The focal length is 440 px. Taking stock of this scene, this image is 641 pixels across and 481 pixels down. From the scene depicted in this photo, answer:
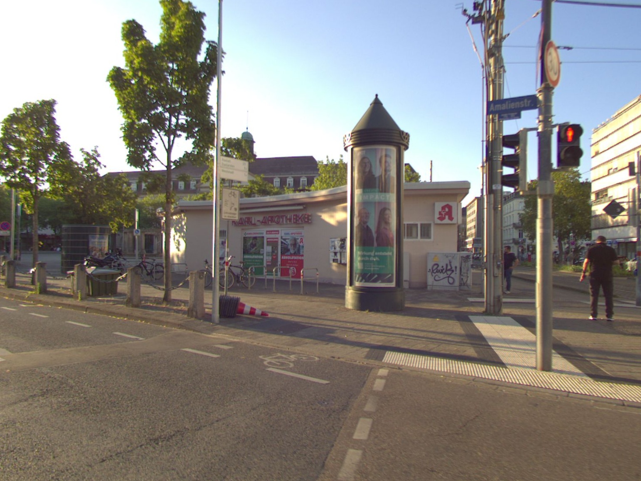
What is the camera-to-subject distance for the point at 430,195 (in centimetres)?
1700

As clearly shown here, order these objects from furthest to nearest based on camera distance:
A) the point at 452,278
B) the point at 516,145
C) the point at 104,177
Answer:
the point at 104,177
the point at 452,278
the point at 516,145

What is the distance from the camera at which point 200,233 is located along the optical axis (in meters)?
23.9

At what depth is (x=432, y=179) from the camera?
16.7 metres

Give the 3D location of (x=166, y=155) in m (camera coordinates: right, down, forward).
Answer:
(-4.21, -2.26, 11.81)

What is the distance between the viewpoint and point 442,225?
16.9 meters

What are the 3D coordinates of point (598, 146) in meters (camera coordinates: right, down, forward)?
(37.51, -12.29, 59.90)

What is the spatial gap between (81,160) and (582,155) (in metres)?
29.7

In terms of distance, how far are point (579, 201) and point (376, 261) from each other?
75844 millimetres

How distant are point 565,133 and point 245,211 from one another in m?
18.1

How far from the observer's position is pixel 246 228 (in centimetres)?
2274

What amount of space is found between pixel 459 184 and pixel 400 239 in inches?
263

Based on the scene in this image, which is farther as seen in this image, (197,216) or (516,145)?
(197,216)

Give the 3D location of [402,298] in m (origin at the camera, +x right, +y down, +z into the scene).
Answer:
(1.99, 1.37, 10.68)

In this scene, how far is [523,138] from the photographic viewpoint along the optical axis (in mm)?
5912

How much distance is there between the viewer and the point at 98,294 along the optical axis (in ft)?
44.4

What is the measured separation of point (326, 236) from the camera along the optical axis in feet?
63.1

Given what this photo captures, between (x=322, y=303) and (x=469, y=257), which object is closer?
(x=322, y=303)

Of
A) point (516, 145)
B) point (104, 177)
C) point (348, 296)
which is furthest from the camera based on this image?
point (104, 177)

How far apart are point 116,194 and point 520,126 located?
2749cm

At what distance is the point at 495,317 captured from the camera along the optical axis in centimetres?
943

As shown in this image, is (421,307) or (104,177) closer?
(421,307)

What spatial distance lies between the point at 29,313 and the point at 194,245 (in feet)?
44.5
